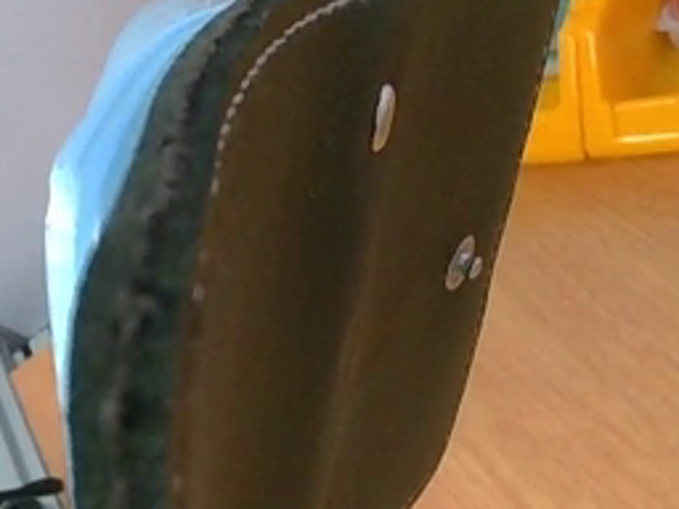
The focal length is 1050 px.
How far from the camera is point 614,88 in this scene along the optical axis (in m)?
0.601

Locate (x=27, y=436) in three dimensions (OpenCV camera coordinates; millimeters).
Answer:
(-215, 126, 696)

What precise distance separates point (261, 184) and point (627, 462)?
440 millimetres

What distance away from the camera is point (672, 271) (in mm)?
558

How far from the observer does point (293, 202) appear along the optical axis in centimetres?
10.3

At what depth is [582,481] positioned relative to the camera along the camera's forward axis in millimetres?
501

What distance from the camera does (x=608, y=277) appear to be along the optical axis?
57.3 centimetres

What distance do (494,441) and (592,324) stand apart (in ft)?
0.258

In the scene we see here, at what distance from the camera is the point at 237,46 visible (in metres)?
0.088

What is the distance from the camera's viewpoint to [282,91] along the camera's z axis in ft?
0.312

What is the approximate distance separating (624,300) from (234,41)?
495 mm

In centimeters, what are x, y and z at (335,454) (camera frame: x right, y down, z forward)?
(-0.1, 2.6, 13.9)

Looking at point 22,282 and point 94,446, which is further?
point 22,282

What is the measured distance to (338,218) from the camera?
0.382 ft

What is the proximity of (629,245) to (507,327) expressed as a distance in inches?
2.93

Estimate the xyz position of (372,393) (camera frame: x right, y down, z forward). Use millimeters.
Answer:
(4, 20, 150)

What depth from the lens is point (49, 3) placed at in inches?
28.42

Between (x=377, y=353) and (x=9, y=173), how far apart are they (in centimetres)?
67.3
